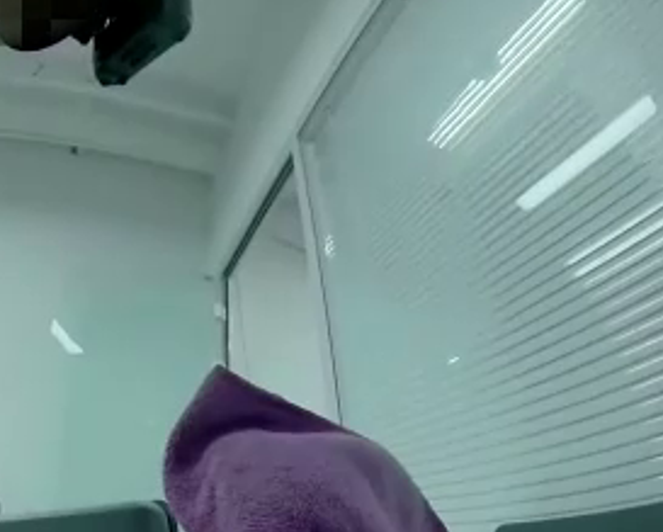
I'd like the distance from the camera to point (168, 387). Answer in a sentence.
The camera is 1536 millimeters from point (168, 387).
Is it the case that point (520, 334) is closer to the camera than point (401, 168)? (Y/N)
Y
Distance to point (251, 312) exceeds distance to point (525, 450) by how much? Answer in a sentence.
Point (251, 312) sits 1341 millimeters further back.
Is point (484, 404) out past 1000 millimeters from the camera? (Y/N)
N
Find the distance between point (122, 171) and point (520, 334). Answer in a sentence.
They're about 2503 millimeters apart.
From the viewpoint of this shot, is point (122, 171) under 1400 millimeters away? (Y/N)
N
How far is point (401, 168) located from point (251, 312)? Answer in a sentence.
I get 1165 millimeters.
